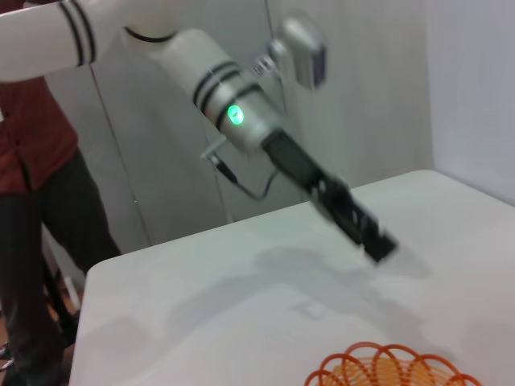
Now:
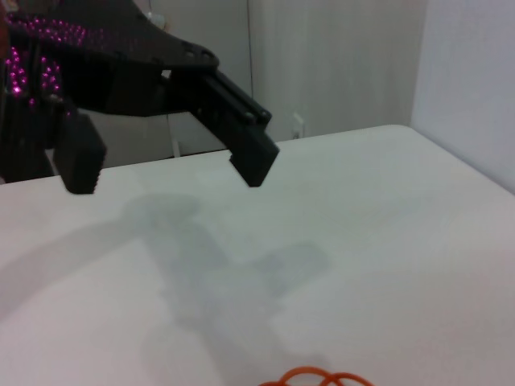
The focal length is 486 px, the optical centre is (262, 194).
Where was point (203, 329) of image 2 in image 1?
[278, 339]
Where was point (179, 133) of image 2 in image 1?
[233, 207]
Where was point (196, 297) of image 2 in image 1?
[270, 318]
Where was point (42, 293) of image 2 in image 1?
[153, 328]
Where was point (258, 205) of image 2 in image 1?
[310, 247]
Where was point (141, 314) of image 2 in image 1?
[229, 335]
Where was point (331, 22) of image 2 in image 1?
[357, 91]
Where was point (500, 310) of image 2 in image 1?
out of view
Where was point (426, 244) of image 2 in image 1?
[452, 260]
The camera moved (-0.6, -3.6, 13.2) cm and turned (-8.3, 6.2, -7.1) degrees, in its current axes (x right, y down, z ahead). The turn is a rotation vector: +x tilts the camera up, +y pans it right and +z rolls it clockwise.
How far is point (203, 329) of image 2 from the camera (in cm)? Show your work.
In image 1: (278, 339)
Lens distortion: small
Corrected for the turn = (278, 339) rotated by (8.3, -6.2, 7.1) degrees = (212, 263)
Shift in y = 263 - 329 = -66 px
Pixels from centre = 263 - 194 = 69 px
Depth = (focal length * move down - pixels from centre * move ahead) / shift = (486 * (-3.6) - 69 * 13.2) / (-66) = (-1749.6 - 910.8) / (-66) = -2660.4 / (-66) = 40.3 cm
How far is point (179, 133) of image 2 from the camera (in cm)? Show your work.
In image 1: (233, 207)
Lens distortion: small
Corrected for the turn = (233, 207) rotated by (8.3, -6.2, 7.1) degrees = (182, 129)
Shift in y = 129 - 133 = -4 px, too small to triangulate
Depth by eye ≈ 193.6 cm
